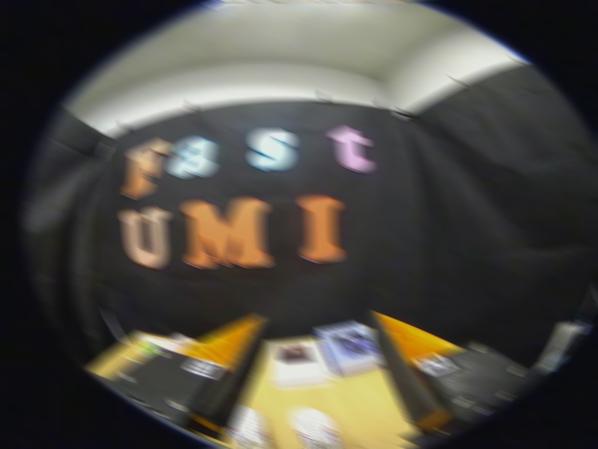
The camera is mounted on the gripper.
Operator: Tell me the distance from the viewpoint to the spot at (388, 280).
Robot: 89.3 centimetres
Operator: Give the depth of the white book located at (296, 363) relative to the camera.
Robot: 50.4 centimetres
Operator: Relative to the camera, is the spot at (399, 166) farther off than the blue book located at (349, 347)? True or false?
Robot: true
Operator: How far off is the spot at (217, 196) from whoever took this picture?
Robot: 89.3 centimetres
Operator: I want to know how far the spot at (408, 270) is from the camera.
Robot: 90.3 centimetres
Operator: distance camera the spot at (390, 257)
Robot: 91.2 centimetres
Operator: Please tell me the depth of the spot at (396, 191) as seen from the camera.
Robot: 97.0 centimetres
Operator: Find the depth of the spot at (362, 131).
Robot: 102.9 centimetres
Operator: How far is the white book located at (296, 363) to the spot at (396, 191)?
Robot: 99.4 centimetres
